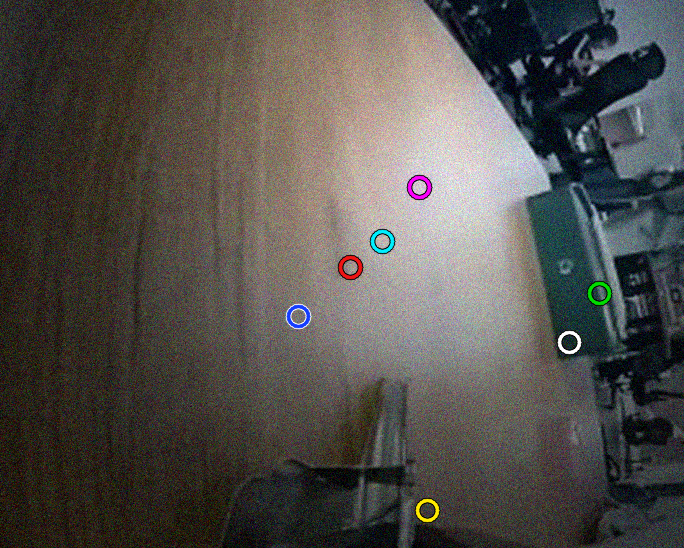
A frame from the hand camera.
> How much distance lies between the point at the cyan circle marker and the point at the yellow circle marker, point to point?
144 mm
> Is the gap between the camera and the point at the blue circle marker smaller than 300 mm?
yes
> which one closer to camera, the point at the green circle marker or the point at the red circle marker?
the point at the red circle marker
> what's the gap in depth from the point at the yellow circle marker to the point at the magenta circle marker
92 mm
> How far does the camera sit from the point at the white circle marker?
445 mm
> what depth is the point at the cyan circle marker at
210 mm
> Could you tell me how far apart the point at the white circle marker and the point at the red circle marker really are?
400 mm
